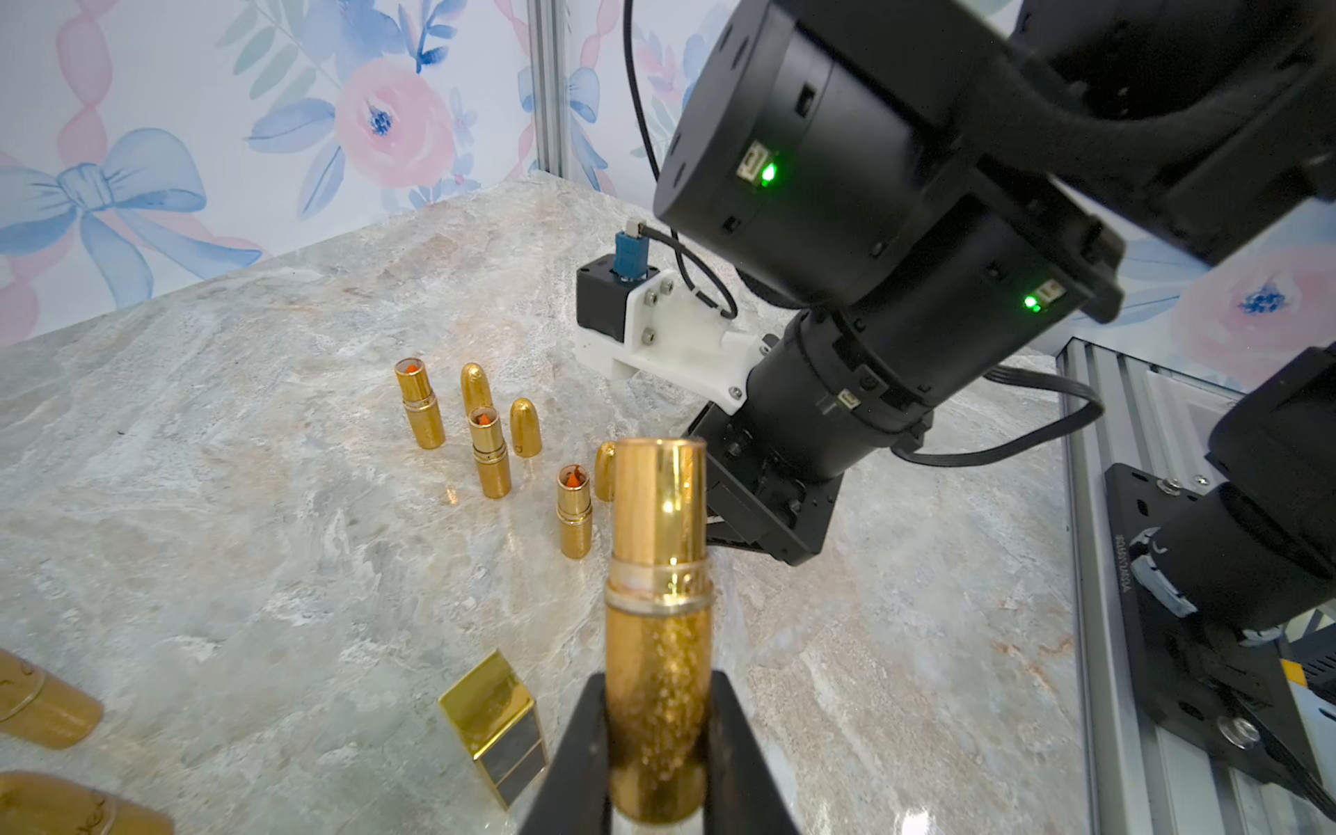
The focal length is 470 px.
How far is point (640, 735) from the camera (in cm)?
7.1
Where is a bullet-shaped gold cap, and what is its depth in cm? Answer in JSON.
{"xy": [526, 439], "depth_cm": 31.6}
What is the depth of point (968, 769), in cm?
22.0
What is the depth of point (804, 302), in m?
0.14
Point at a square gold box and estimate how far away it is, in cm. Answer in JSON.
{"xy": [489, 703], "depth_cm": 15.1}
